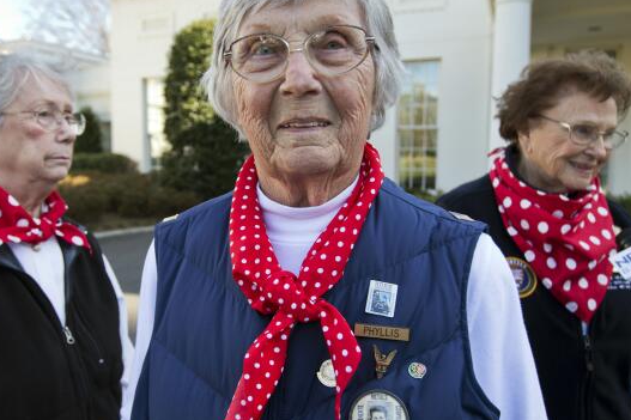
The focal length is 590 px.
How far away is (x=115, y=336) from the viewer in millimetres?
2102

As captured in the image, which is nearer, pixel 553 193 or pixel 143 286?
pixel 143 286

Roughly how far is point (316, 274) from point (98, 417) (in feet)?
3.67

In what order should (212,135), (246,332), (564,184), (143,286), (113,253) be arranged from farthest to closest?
(212,135), (113,253), (564,184), (143,286), (246,332)

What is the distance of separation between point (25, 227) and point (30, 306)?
0.99ft

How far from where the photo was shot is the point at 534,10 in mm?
12102

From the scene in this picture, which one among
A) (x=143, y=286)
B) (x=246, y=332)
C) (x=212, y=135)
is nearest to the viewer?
(x=246, y=332)

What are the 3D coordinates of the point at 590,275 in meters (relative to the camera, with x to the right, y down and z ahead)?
(0.95, 0.23, 2.01)

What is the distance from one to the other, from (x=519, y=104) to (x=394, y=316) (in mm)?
1488

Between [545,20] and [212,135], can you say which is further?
[212,135]

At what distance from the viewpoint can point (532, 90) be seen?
2.33 m

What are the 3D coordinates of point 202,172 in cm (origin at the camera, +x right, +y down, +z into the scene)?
(-290, -94, 1562)

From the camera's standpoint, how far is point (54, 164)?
2175 millimetres

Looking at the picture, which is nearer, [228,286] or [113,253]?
[228,286]

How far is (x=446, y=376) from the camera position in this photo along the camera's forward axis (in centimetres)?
115

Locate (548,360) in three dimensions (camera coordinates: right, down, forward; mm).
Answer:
(786, 508, 1947)

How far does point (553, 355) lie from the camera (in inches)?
76.7

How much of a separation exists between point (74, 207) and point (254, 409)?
1384cm

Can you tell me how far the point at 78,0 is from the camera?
35887 millimetres

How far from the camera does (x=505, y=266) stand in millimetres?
1326

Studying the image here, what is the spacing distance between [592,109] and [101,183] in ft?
47.5

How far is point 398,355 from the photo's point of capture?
1162 mm

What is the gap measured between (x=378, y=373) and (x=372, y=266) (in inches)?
9.0
